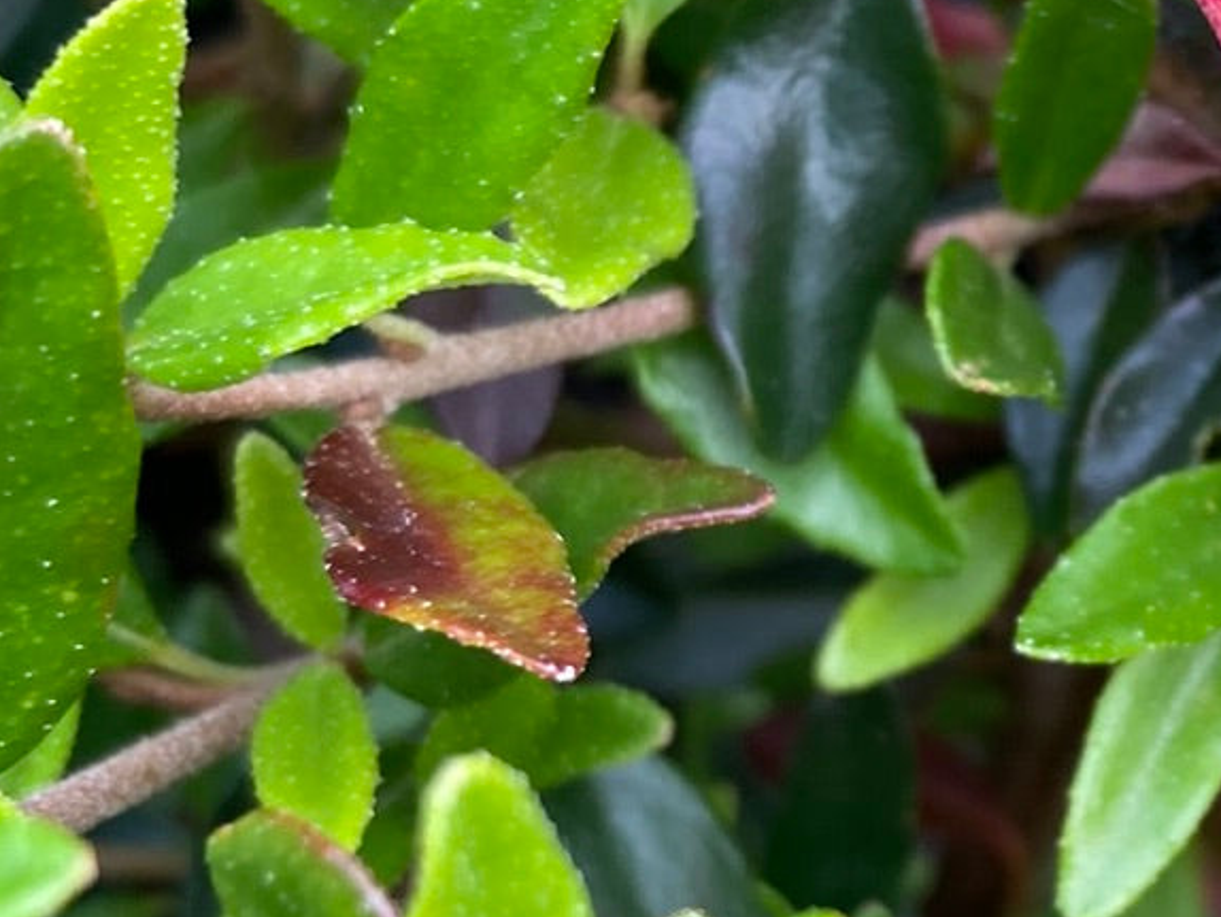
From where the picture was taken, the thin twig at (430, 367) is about 12.4 cm away.
